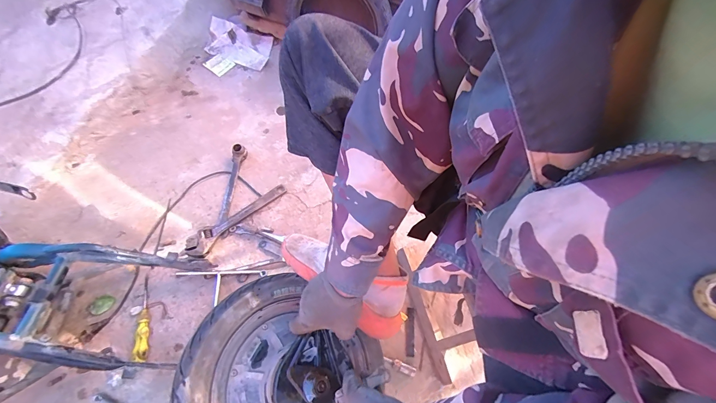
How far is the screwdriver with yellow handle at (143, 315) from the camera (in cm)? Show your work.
Opposite edges: (149, 271), (136, 361)
Physical size across the view ≈ 20.4 cm
Size in pixels = √((149 − 136)² + (361 − 271)²) = 91 px
Focal length ≈ 320 px
Depth = focal length × physical size / size in pixels = 320 × 20.4 / 91 = 71.7 cm
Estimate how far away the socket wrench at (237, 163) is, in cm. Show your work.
Opposite edges: (240, 144), (224, 222)
Physical size across the view ≈ 21.8 cm
Size in pixels = √((240 − 224)² + (222 − 144)²) = 80 px
Depth = focal length × physical size / size in pixels = 320 × 21.8 / 80 = 87.2 cm
